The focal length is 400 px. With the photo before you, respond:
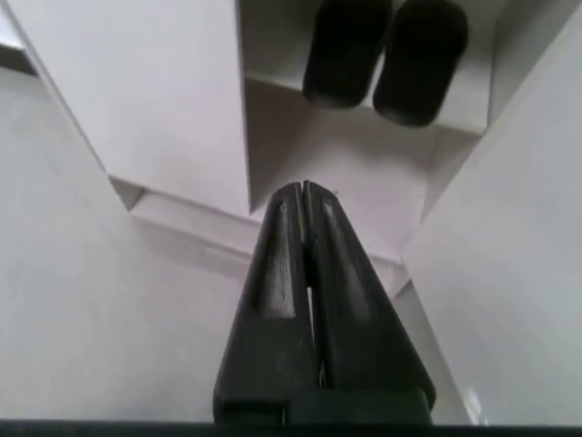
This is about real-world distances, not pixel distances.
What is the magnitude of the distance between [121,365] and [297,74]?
1.957 feet

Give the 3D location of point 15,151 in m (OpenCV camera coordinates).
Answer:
(-0.658, -0.160, 0.909)

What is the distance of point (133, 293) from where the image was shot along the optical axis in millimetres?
757

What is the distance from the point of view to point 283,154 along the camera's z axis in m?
0.742

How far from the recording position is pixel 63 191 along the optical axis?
0.866m

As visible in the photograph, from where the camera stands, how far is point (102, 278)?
76.8 centimetres

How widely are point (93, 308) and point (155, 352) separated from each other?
0.496 ft

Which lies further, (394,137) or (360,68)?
(394,137)

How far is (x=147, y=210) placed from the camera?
81.5 cm

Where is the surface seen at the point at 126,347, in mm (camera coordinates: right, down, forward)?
(-309, 242, 728)

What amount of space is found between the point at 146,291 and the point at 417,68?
607mm

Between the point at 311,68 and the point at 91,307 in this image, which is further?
the point at 91,307

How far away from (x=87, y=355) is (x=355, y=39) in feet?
2.315

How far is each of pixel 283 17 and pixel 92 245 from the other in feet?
1.903

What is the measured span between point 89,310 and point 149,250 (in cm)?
15.9

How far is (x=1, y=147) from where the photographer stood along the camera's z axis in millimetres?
912

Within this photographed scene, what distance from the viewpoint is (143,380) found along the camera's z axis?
709mm

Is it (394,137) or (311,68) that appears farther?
(394,137)

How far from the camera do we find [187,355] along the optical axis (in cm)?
72.2

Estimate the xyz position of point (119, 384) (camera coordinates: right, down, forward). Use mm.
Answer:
(-315, 302, 708)

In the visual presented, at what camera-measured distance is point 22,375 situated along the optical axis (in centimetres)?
71.3
